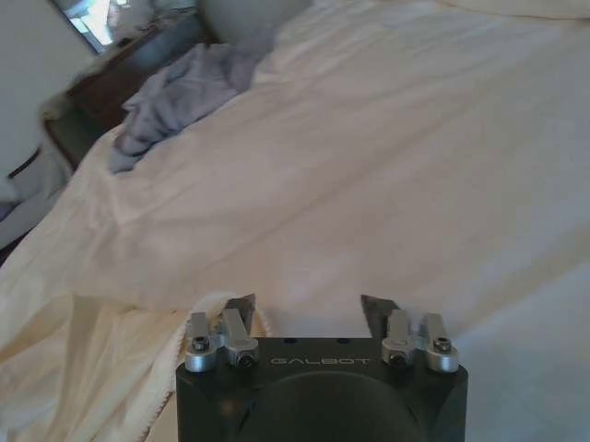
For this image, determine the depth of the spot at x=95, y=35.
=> The spot at x=95, y=35 sits about 283.8 cm away.
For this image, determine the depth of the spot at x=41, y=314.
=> The spot at x=41, y=314 sits about 43.7 cm away.
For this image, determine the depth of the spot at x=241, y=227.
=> The spot at x=241, y=227 sits about 38.9 cm away.
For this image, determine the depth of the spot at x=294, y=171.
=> The spot at x=294, y=171 sits about 41.2 cm away.
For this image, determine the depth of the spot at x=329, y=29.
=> The spot at x=329, y=29 sits about 81.3 cm away.
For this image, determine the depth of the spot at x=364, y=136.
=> The spot at x=364, y=136 sits about 37.7 cm away.
